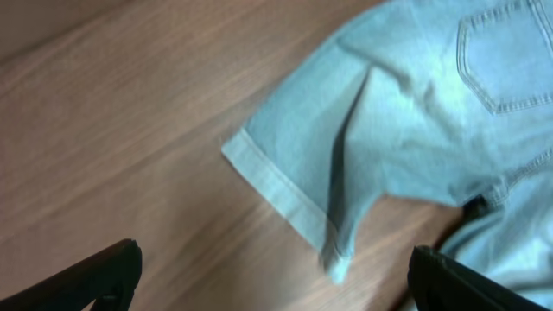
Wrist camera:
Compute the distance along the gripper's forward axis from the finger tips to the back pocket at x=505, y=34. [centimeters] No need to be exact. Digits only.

31

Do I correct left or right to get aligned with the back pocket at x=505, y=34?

right

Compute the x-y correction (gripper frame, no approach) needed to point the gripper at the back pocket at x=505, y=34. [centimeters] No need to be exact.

28 right, then 6 up

